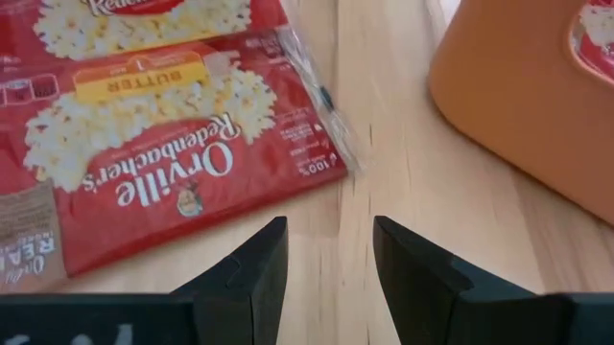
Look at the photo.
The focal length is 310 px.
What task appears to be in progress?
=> Apparently reaching to pick up packaged popcorn.
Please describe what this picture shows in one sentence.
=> Two black gripper fingers are positioned above a light wooden surface, with red Orville Redenbacher's popcorn packages on the left and part of an orange-brown object on the right.
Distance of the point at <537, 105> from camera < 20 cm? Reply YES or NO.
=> YES
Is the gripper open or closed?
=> The gripper is open.
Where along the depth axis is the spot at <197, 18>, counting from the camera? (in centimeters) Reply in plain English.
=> 19.7 cm.
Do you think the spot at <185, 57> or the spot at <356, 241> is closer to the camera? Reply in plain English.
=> Looks like the spot at <356, 241>.
